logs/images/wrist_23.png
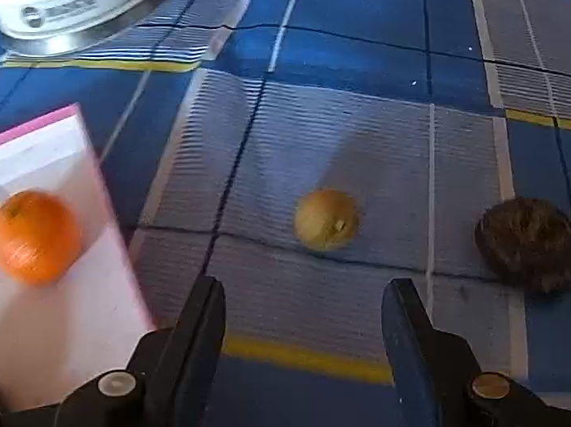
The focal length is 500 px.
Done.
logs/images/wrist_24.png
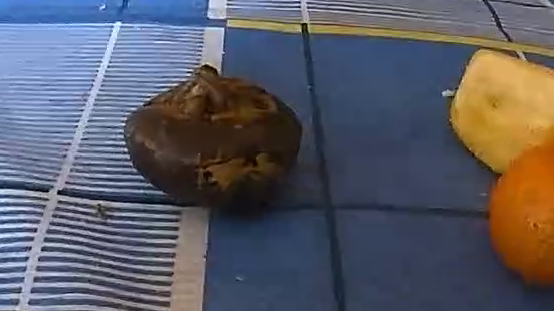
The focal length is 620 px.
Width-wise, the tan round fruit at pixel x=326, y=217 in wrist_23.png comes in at 0.027 m.
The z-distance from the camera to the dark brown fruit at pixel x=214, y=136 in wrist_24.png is 0.157 m.
